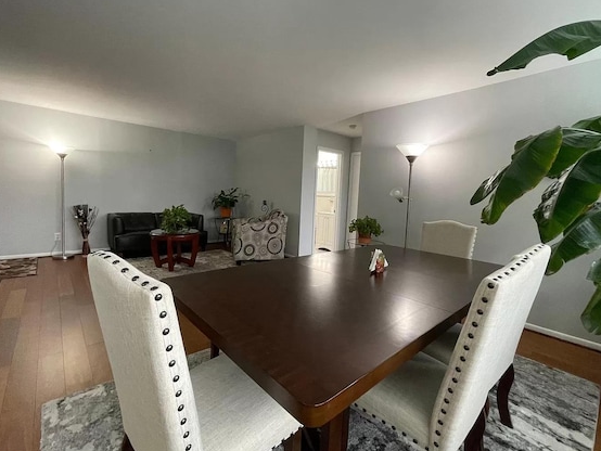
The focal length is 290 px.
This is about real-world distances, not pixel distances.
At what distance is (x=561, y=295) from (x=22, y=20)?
15.9 feet

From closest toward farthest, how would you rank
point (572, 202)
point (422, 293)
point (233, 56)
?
point (572, 202) → point (422, 293) → point (233, 56)

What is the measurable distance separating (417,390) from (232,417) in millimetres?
669

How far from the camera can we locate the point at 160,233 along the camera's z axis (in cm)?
421

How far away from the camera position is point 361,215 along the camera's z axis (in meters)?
4.18

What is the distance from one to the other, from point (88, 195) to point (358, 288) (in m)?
5.48

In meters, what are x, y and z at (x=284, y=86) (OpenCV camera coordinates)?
(-0.17, -1.54, 3.16)

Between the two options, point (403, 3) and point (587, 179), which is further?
point (403, 3)

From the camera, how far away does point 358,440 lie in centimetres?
143

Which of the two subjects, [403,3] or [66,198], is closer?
[403,3]

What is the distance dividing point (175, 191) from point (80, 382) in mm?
4712

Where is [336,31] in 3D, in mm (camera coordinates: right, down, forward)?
(266, -1400, 2059)

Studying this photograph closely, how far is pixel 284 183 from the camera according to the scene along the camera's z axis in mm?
5424

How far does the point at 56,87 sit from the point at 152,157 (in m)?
2.20

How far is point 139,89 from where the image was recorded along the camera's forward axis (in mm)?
3439

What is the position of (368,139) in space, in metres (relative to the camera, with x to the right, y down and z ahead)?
(0.98, -1.23, 4.08)

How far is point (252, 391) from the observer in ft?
3.39

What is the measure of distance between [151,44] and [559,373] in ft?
13.1

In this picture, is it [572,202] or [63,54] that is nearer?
[572,202]

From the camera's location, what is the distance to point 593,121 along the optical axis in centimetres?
133

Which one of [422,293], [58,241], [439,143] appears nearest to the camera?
[422,293]

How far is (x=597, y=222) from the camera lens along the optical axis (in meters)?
1.26

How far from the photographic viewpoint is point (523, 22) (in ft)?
6.07
